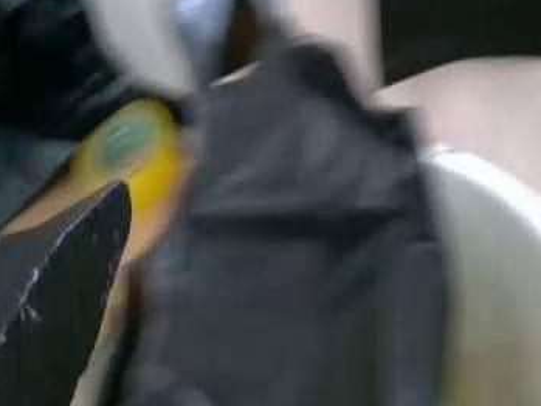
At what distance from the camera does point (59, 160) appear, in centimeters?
About 67.3 centimeters
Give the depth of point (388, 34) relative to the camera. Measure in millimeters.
About 425 millimeters
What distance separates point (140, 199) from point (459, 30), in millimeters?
About 407 millimeters
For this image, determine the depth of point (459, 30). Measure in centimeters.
About 40.4 centimeters
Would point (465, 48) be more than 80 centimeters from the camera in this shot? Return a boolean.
False
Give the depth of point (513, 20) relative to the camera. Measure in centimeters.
About 38.6 centimeters
